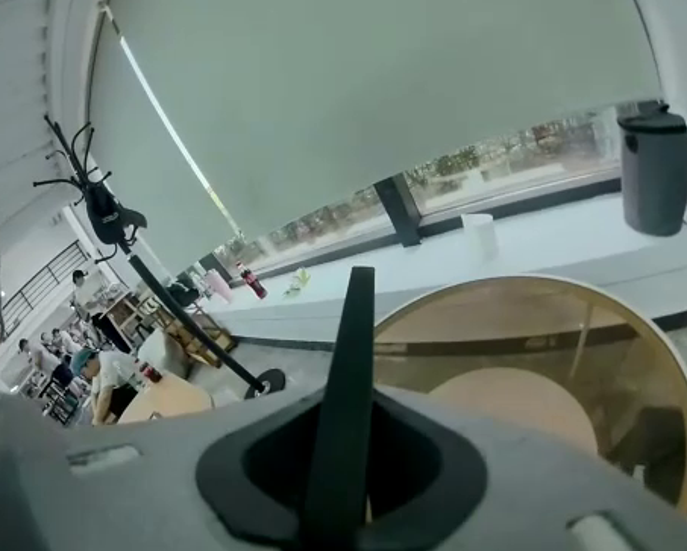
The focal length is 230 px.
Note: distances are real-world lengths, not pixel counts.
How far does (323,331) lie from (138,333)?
9.315 ft

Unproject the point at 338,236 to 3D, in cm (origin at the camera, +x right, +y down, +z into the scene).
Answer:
(-2.4, -20.5, 117.2)

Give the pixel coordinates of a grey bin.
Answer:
[655,170]

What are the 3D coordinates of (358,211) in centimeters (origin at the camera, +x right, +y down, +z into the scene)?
(6.8, -28.9, 101.0)

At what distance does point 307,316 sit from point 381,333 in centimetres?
58.4

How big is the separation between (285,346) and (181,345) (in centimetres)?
142.0

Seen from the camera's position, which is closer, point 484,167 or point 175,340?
point 484,167

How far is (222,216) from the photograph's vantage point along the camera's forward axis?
3.785 ft

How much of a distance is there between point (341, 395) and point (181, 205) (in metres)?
1.66

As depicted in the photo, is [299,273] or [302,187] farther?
[299,273]

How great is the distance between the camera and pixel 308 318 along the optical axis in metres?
1.05

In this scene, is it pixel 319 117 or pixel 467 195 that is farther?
pixel 467 195

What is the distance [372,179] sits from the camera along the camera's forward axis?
0.70 m

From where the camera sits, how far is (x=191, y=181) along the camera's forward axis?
3.542 ft

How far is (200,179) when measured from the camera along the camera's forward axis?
1046 mm

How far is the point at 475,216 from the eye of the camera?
0.60 meters

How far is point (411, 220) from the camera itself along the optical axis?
0.80m

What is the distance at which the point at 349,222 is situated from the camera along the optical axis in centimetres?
107.6
